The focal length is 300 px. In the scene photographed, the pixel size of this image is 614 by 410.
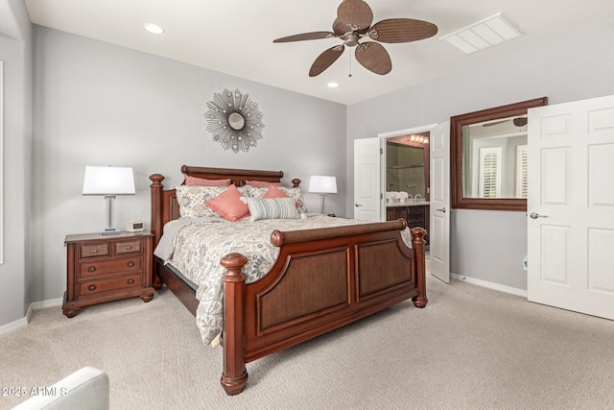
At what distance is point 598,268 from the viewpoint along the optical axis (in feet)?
9.15

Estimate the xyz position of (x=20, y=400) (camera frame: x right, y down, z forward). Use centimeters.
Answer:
(-152, 104, 162)

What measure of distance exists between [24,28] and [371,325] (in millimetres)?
3846

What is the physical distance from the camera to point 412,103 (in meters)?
4.47

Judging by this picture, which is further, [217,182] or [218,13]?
[217,182]

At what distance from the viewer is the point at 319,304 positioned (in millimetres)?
2217

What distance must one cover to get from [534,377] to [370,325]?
113 centimetres

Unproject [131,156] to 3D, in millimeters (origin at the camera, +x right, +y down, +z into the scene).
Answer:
(-1964, -549, 3414)

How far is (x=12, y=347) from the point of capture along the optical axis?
2193mm

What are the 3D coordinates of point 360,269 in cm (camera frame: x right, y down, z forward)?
(43, 52, 248)

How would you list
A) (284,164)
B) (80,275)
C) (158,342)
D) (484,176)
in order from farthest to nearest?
1. (284,164)
2. (484,176)
3. (80,275)
4. (158,342)

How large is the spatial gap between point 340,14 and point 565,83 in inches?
102

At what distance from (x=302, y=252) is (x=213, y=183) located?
6.79 feet

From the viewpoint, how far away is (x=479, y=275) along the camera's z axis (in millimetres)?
3793

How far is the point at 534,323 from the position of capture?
8.64 feet

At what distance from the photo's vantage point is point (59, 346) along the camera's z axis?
7.27ft

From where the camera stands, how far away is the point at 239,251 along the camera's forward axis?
1.93 meters

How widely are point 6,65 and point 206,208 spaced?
6.50 ft

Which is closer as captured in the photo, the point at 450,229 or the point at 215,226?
the point at 215,226

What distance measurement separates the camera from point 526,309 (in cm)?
296

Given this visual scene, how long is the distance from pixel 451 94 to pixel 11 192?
4756 mm

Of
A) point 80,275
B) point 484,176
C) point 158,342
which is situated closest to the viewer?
point 158,342

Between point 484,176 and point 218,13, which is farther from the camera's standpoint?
point 484,176
